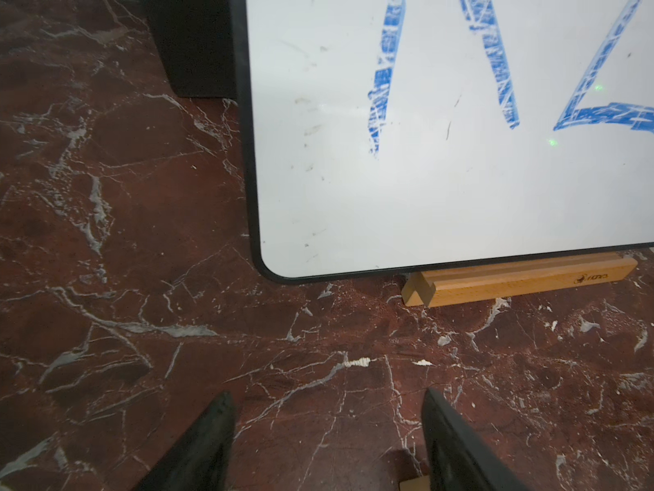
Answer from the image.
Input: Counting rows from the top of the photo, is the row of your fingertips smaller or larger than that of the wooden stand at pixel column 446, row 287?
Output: The row number is larger for the fingertips.
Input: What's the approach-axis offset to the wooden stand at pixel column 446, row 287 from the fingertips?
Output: 88 millimetres or so.
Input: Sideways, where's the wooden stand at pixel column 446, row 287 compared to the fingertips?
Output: Roughly 78 millimetres to the right for the wooden stand at pixel column 446, row 287.
